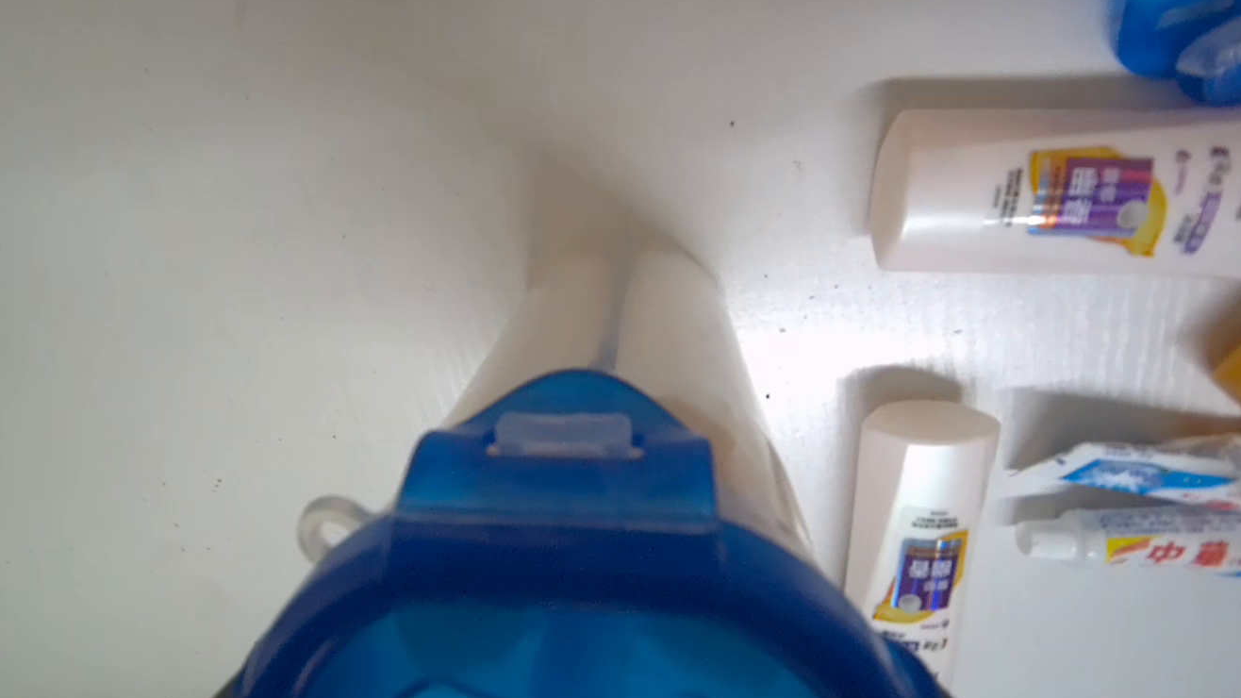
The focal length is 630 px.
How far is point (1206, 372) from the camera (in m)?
0.192
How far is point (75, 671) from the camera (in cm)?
29.4
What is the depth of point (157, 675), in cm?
28.9
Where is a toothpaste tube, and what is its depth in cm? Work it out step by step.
Location: (1225, 473)
Endpoints: (1213, 507), (1219, 436)
Size in pixels = √((1219 − 1213)² + (507 − 436)²) = 71 px
Actual size ≈ 2.0 cm
Depth = focal length × actual size ÷ size in pixels = 630 × 2.0 ÷ 71 = 17.7 cm
